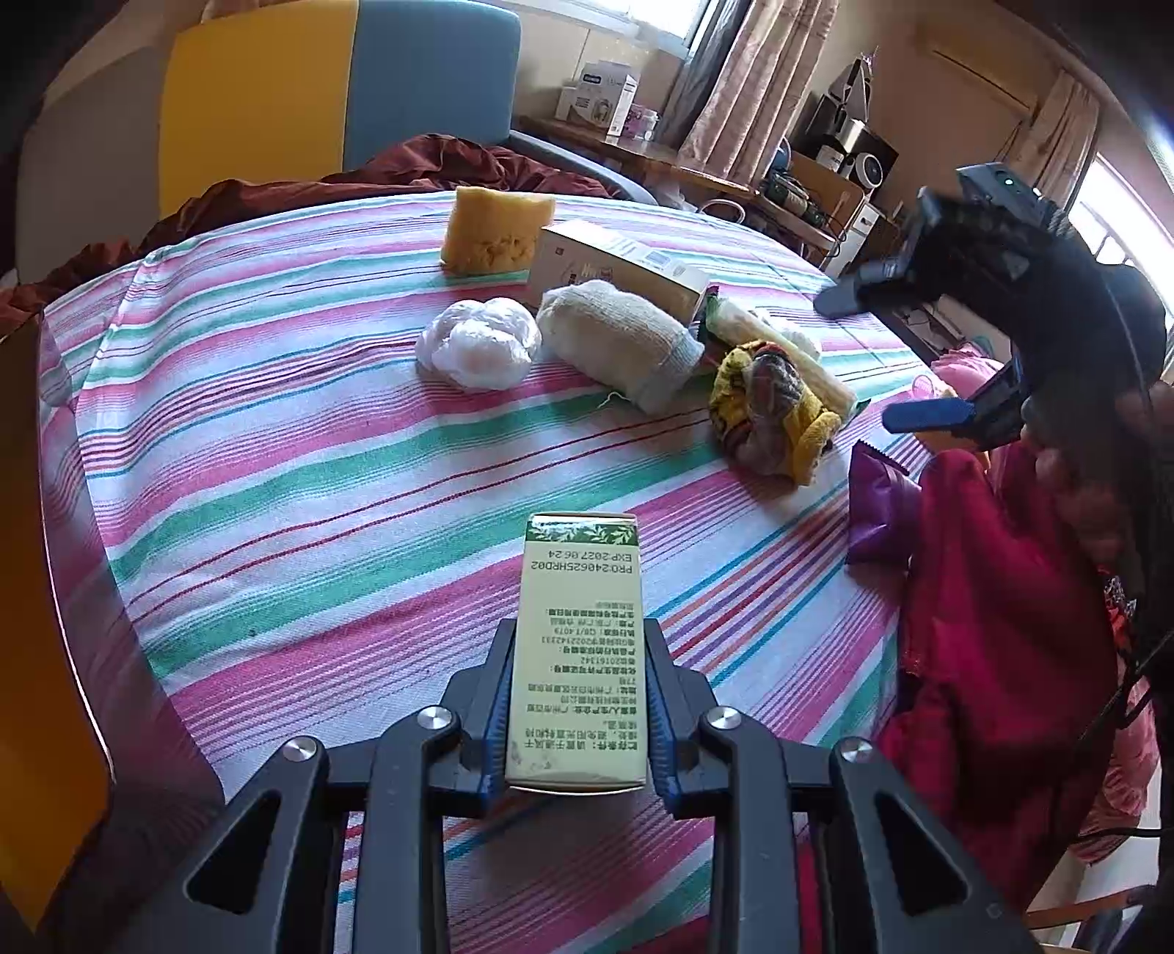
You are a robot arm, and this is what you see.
Prompt: The tall green-and-cream carton @ (580, 645) is fixed. To meet it, should the crumpled white plastic bag @ (476, 341) go farther from the camera or closer to the camera? Reply with one of those two words.
Response: closer

Prompt: To place the purple wrapper at the rolled cream towel @ (621, 346), would a person move it down or up in the picture?
Response: up

Prompt: Across the image, toward the white box @ (623, 271), which way does the purple wrapper need to go? Left or right?
Response: left

Prompt: Answer right or left: where is the purple wrapper relative to the tall green-and-cream carton @ (580, 645) in the photo?
Response: right

Prompt: The yellow sponge is the target. Does the crumpled white plastic bag @ (476, 341) need to go farther from the camera or closer to it to reach it? Answer with one word.
Response: farther

